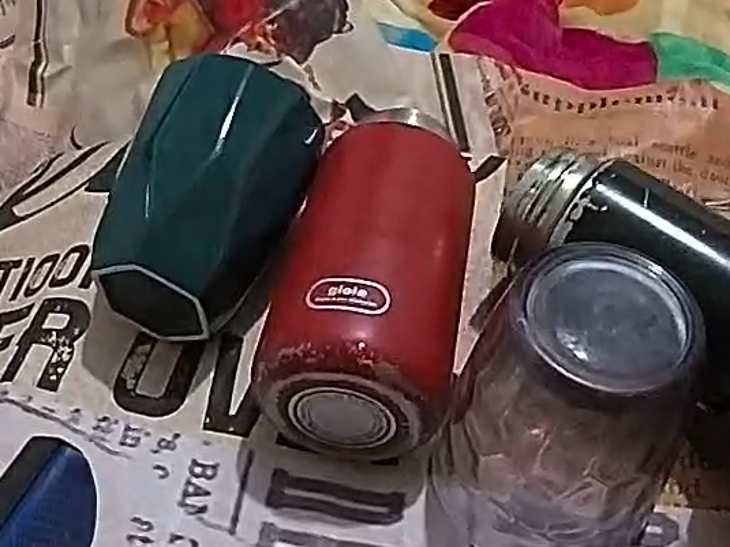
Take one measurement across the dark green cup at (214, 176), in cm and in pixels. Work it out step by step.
Physical span ≈ 10.4 cm
Edge pixels: (142, 331), (267, 64)
Apparent span = √((267 − 142)² + (331 − 64)²) = 295 px
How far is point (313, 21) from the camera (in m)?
0.51
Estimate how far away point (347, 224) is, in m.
0.26
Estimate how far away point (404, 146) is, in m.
0.29
